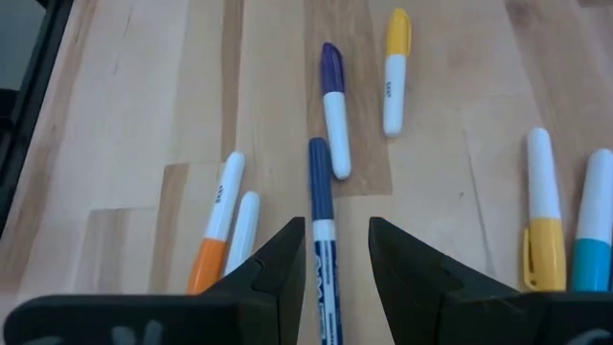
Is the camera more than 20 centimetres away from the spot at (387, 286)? No.
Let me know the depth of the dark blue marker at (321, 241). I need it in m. The camera is 0.155 metres from the dark blue marker at (321, 241).
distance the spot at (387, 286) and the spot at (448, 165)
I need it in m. 0.107 metres or so.
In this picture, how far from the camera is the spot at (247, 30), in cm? 22.0 centimetres.
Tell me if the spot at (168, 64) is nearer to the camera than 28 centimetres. Yes.
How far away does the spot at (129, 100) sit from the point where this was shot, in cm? The depth is 21.0 centimetres.
